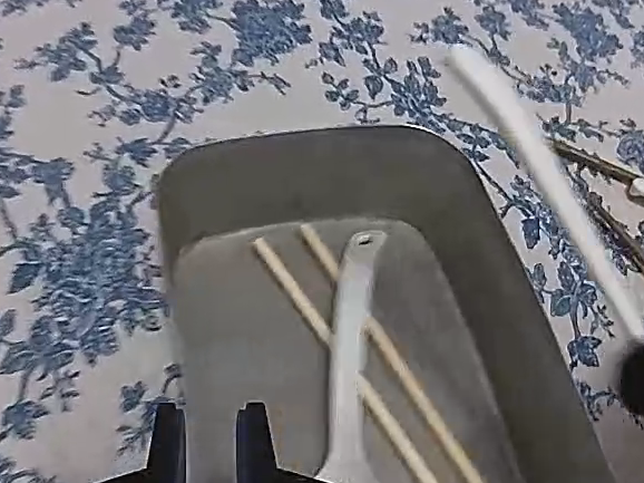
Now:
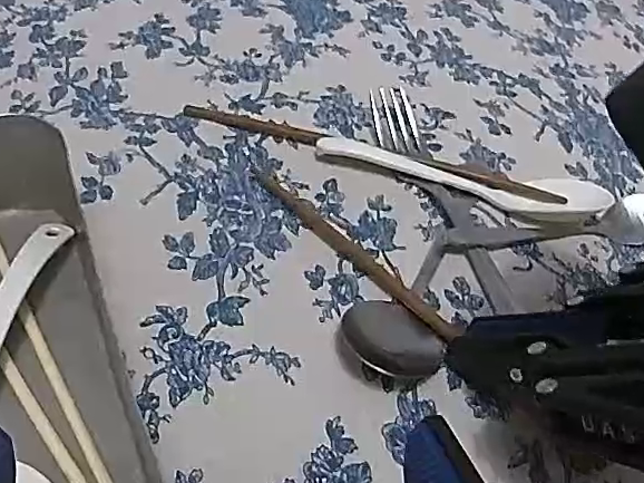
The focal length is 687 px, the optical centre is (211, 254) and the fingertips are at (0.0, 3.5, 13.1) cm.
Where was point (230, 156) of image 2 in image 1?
[557, 184]
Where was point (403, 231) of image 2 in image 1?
out of view
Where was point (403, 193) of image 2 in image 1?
out of view
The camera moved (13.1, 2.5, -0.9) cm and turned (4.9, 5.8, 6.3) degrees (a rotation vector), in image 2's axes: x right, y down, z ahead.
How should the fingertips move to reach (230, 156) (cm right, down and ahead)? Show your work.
Match in image 1: (557, 184)
Lens distortion: too large to triangulate
Depth by eye ≈ 34.6 cm
Right of the camera = (x - centre x) × depth / focal length = (230 - 211) × 34.6 / 687 = 1.0 cm
Down from the camera = (y - centre y) × depth / focal length = (156 - 254) × 34.6 / 687 = -4.9 cm
From the fingertips = (right, down, depth) - fingertips = (1.0, -4.9, 34.6) - (0.0, 3.5, 13.1) = (1.0, -8.4, 21.5) cm
Between the fingers? no
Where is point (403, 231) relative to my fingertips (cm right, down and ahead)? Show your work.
Match in image 1: out of view, so can't triangulate
Depth by eye ≈ 31.4 cm
Right of the camera ≈ 9.0 cm
Down from the camera ≈ -1.1 cm
From the fingertips = (right, down, depth) - fingertips = (9.0, -1.1, 31.4) - (0.0, 3.5, 13.1) = (9.0, -4.6, 18.3) cm
Between the fingers? no
